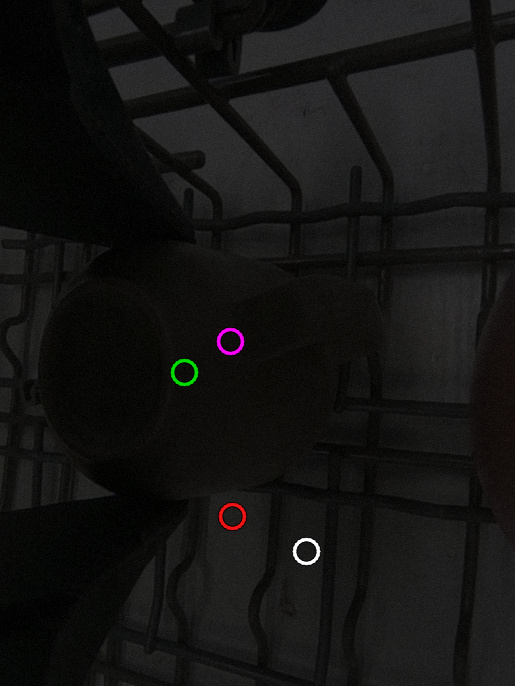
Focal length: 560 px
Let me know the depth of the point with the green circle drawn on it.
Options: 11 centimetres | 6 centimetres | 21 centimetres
11 centimetres
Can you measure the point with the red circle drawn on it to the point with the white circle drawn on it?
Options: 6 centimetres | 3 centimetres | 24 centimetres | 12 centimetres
3 centimetres
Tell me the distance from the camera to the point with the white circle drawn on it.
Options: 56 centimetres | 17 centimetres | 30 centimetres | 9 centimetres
17 centimetres
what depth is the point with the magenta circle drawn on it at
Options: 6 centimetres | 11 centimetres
11 centimetres
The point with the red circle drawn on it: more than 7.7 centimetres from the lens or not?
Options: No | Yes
Yes
